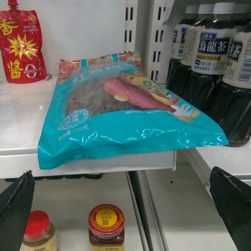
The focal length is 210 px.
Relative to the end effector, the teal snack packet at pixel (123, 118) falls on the right.
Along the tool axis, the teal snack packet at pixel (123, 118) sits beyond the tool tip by 14.4cm.
